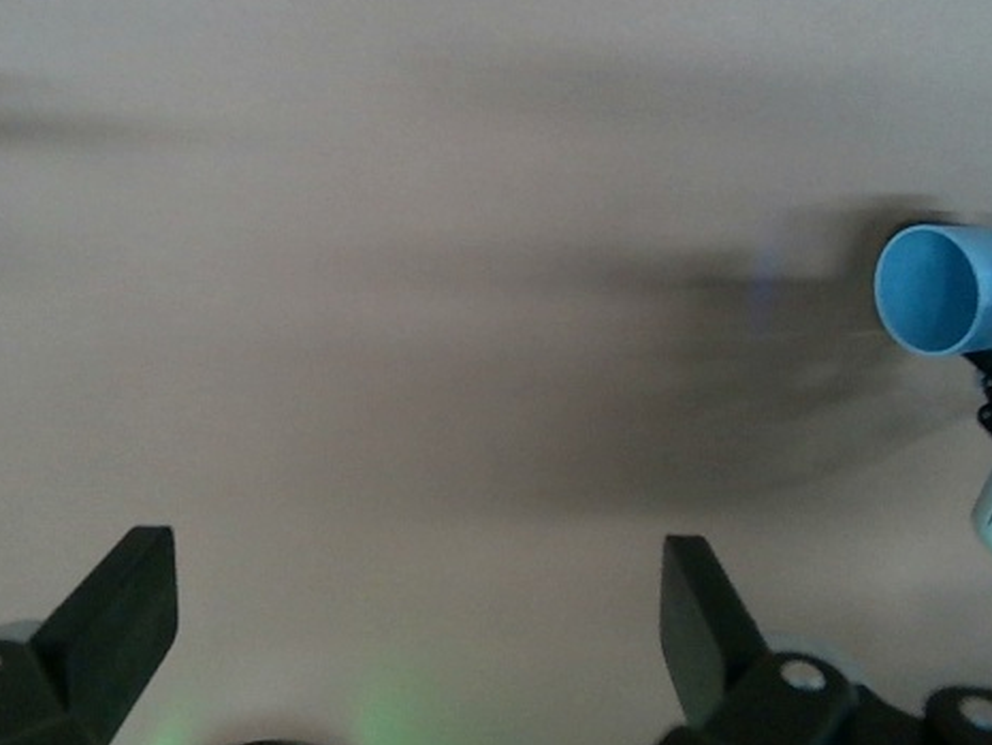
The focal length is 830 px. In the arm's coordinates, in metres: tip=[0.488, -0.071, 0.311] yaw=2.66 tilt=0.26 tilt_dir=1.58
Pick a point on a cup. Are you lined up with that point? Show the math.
Cup: at (956, 291)
Where the gripper would land: (381, 206)
Offset right in the picture ≈ 0.332 m
Offset up in the picture ≈ -0.059 m
Picture right, in the arm's axes = (cos(yaw), sin(yaw)) = (cos(2.66), sin(2.66)) = (-0.886, 0.463)
Picture up, in the arm's axes = (-sin(yaw), cos(yaw)) = (-0.463, -0.886)
Move = offset right × picture right + offset up × picture up = 0.332 × (-0.886, 0.463) + (-0.059) × (-0.463, -0.886) = (-0.267, 0.206) m
New position = tip + move = (0.488, -0.071) + (-0.267, 0.206) = (0.221, 0.135) m
Length of the move = √((-0.267)² + 0.206²) = 0.337 m
Lined up (within 0.02 m)? 0.337 ≥ 0.02, so no
